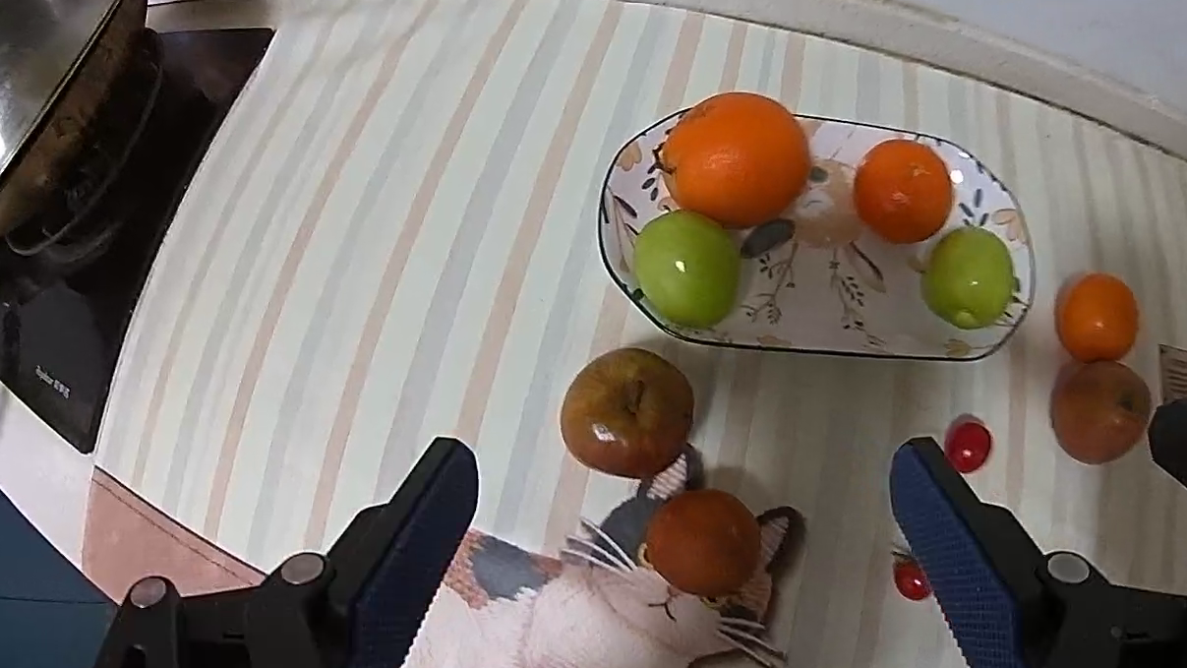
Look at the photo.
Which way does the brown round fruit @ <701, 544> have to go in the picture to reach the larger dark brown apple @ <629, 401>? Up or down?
Up
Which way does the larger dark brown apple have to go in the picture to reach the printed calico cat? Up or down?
Down
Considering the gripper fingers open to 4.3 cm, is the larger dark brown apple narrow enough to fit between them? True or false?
False
